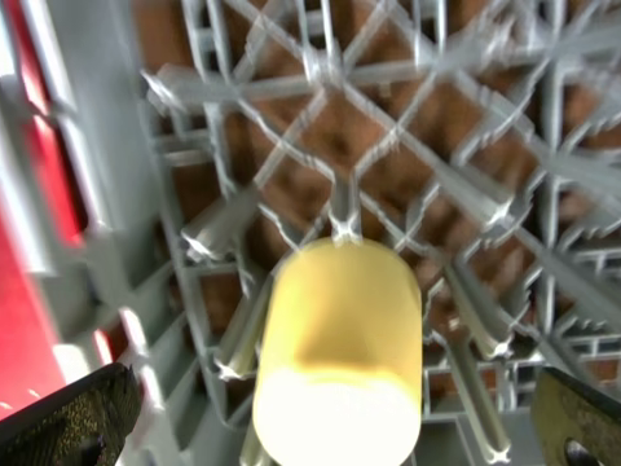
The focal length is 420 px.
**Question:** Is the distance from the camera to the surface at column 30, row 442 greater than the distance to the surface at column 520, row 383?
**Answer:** no

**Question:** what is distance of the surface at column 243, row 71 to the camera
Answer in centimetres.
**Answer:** About 20 cm from the camera.

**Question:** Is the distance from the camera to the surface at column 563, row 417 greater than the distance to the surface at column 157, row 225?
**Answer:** no

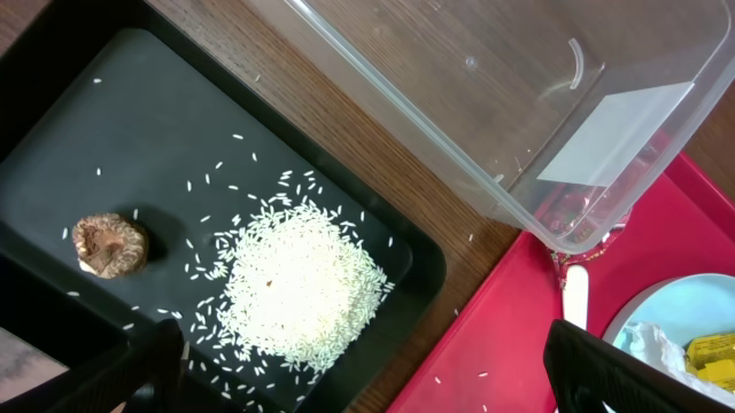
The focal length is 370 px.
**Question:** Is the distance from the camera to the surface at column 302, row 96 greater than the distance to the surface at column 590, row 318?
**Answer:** no

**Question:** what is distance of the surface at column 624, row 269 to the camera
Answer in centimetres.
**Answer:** About 31 cm from the camera.

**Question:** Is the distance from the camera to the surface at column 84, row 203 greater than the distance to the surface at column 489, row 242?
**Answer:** no

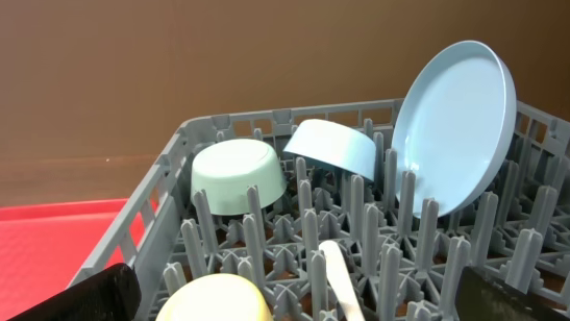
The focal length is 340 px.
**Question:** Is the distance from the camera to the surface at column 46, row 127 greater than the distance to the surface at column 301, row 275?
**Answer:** yes

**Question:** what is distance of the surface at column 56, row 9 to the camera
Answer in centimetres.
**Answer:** About 56 cm from the camera.

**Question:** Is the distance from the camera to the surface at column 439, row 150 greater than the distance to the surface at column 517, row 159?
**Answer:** no

